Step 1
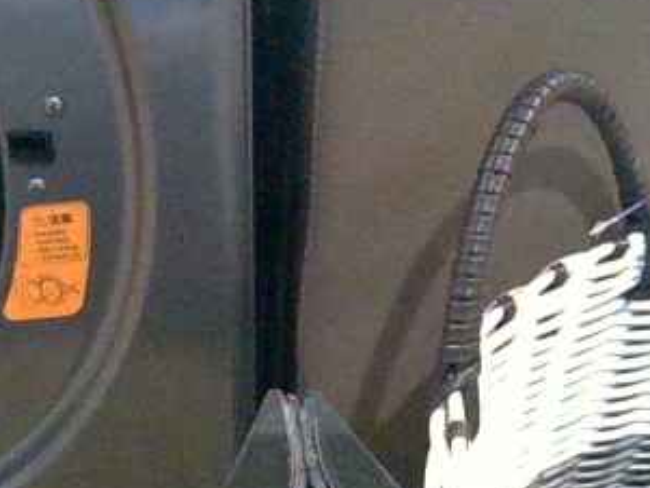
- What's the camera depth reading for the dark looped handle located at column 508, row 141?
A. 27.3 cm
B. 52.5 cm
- A
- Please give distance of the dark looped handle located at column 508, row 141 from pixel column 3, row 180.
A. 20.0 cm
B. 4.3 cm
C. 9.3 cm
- A
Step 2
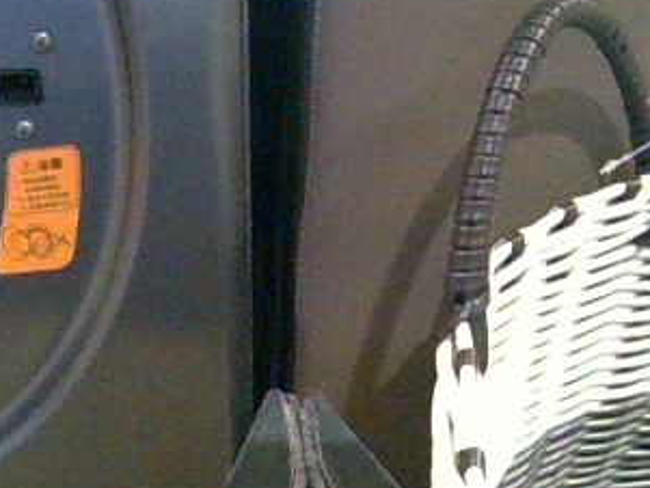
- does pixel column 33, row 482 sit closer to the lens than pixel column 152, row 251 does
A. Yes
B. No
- B
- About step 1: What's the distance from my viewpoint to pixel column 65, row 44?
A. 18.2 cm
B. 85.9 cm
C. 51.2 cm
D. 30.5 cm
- D
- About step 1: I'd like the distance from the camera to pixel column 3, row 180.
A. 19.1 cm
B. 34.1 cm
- B
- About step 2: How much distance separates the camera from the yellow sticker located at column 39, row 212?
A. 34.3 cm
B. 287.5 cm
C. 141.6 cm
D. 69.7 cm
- A
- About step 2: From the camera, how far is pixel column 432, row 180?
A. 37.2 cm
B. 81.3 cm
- A
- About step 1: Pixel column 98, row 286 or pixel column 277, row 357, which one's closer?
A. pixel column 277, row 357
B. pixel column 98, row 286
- B
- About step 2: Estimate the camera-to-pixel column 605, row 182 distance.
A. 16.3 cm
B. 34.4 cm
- B
